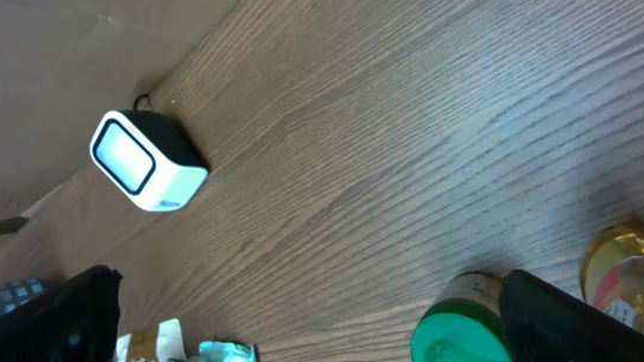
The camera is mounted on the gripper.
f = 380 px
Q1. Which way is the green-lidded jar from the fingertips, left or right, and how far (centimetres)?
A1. 9.0 right

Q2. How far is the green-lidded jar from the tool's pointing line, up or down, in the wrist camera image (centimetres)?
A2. 13.8 down

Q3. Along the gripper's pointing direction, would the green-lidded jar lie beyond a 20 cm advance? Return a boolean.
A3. false

